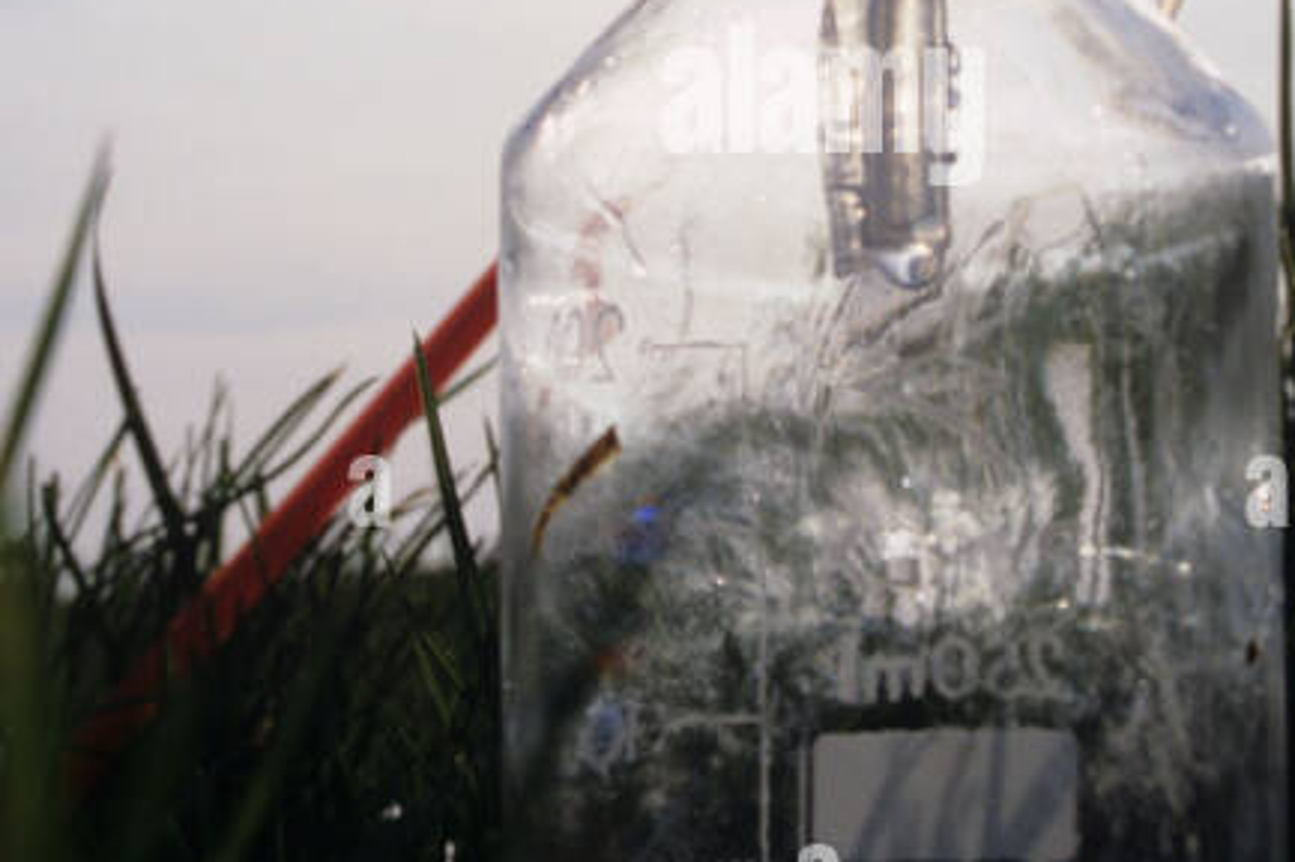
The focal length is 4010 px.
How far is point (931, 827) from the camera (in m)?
0.412
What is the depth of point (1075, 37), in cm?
45.2
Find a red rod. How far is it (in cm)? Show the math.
Location: (282, 531)
Edge pixels: (67, 785), (500, 273)
Span in pixels = √((500 − 67)² + (785 − 273)²) = 671 px
Real span ≈ 8.1 cm
Distance from the camera = focal length × real span ÷ span in pixels = 4010 × 8.1 ÷ 671 = 48.4 cm
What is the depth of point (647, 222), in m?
0.453
